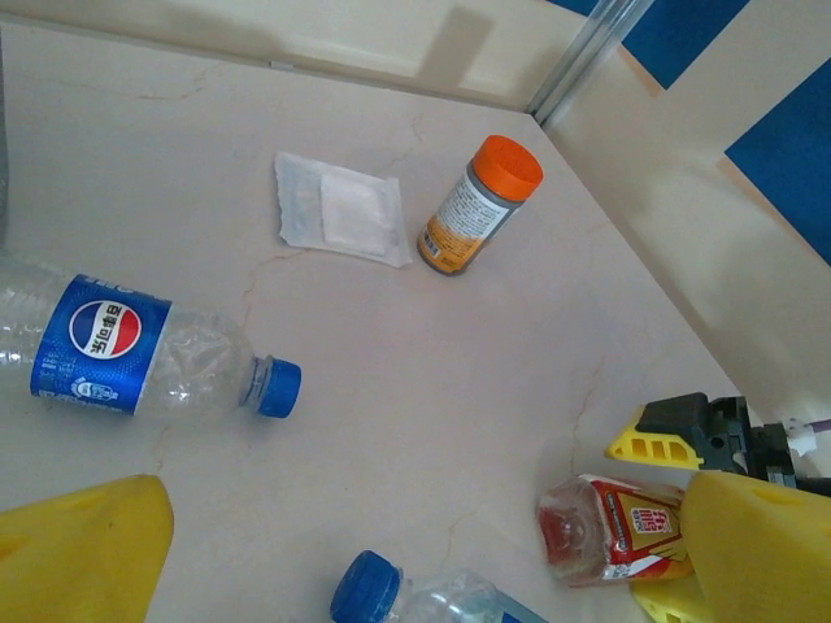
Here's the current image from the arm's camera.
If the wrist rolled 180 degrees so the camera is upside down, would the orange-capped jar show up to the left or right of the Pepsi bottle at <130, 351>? left
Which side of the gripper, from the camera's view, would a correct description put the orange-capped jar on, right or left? right
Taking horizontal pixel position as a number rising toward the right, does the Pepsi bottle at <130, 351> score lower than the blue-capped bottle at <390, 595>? yes
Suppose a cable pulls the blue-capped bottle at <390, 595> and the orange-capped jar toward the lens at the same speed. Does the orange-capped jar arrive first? no
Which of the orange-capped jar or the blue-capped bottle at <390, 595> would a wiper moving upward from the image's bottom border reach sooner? the blue-capped bottle
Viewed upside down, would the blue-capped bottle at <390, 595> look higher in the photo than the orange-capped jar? yes
